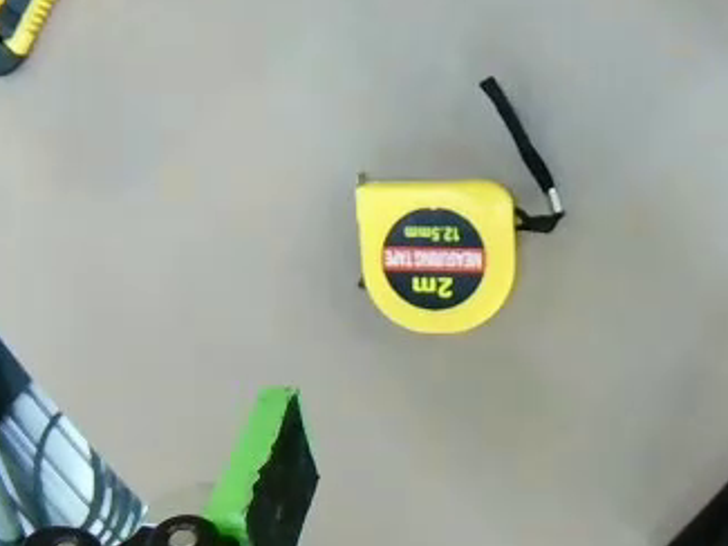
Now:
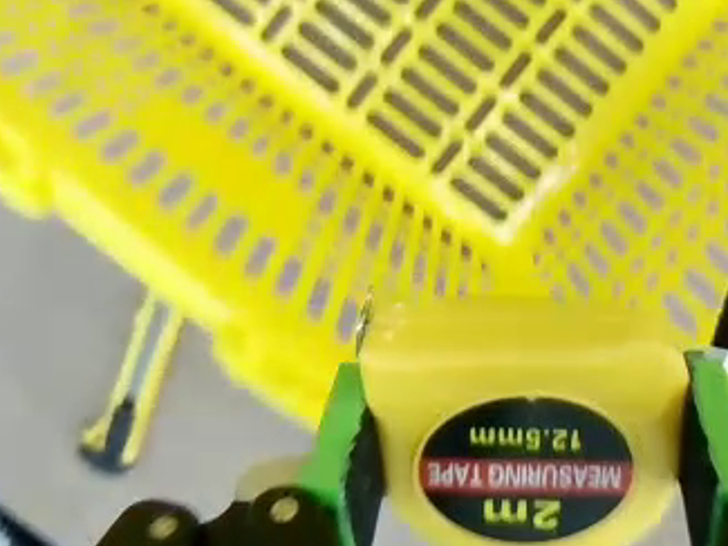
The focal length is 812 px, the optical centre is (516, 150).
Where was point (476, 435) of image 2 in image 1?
moved
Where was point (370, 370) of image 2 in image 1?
moved
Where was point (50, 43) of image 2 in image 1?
out of view
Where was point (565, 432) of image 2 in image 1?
moved
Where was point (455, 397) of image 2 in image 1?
moved
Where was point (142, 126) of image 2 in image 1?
out of view
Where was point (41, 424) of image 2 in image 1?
out of view
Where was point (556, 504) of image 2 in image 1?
moved
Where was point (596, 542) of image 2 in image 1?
moved
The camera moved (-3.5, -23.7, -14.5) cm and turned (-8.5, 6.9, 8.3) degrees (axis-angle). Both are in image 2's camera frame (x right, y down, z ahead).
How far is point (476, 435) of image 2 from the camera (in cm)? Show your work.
Match in image 1: it moved, so can't triangulate
Depth ~ 12.4 cm
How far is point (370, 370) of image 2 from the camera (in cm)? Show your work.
Match in image 1: it moved, so can't triangulate
Depth ~ 12.3 cm
